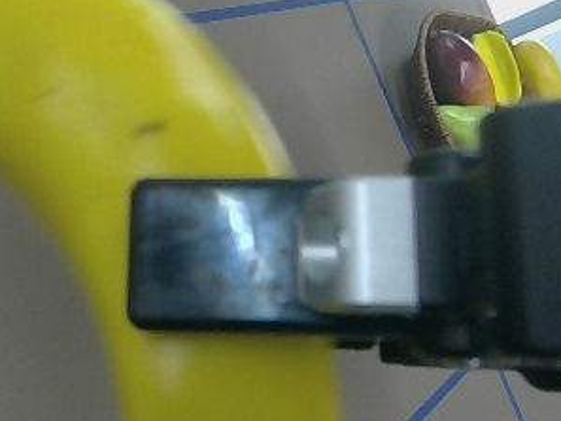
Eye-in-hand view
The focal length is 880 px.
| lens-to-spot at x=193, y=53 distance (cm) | 16 |
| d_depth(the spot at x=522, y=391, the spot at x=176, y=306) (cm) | 86 |
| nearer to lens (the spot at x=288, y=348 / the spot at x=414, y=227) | spot at x=414, y=227 |
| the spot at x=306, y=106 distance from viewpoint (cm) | 82 |
